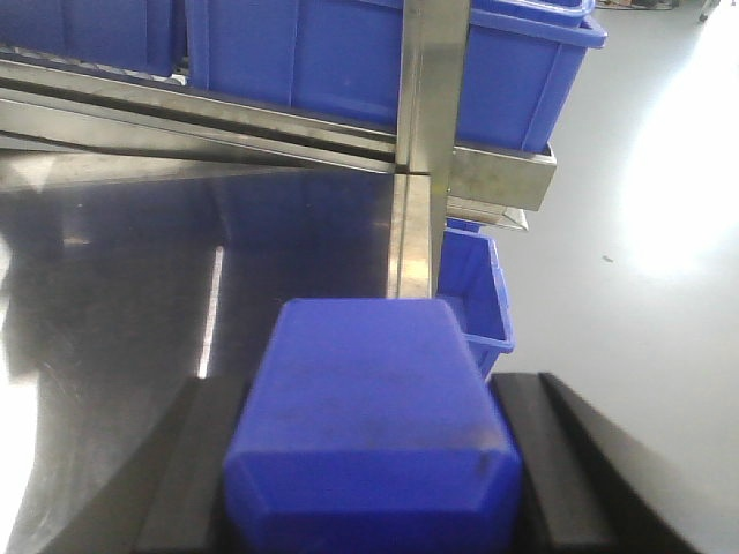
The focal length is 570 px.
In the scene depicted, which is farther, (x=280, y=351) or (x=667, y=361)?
(x=667, y=361)

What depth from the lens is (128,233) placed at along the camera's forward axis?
541 millimetres

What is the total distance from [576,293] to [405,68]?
1.221 m

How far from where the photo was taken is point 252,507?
2.89 inches

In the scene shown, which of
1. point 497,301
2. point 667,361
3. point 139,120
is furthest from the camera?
point 667,361

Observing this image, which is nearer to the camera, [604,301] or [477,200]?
[477,200]

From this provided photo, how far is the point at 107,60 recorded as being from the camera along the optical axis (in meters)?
0.736

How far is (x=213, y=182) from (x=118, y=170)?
110 mm

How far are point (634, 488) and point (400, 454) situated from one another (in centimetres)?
2.9

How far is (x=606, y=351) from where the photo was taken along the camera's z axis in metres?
1.457

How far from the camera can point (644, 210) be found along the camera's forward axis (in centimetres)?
204.7

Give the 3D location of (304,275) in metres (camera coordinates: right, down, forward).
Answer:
(-0.056, 0.016, 0.503)

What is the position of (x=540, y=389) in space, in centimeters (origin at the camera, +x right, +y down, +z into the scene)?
(3.1, 2.4, 10.2)

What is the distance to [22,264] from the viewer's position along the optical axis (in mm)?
492

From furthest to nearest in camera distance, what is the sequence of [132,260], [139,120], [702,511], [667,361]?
[667,361]
[139,120]
[132,260]
[702,511]

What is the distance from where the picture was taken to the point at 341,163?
68.3 cm

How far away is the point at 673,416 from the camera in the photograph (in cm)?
131.7

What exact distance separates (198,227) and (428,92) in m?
0.279

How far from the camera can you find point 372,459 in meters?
0.075

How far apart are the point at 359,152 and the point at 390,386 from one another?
2.043 ft

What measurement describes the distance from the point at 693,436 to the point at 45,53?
4.653 ft

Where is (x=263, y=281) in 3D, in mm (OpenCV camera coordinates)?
(-90, 21, 493)
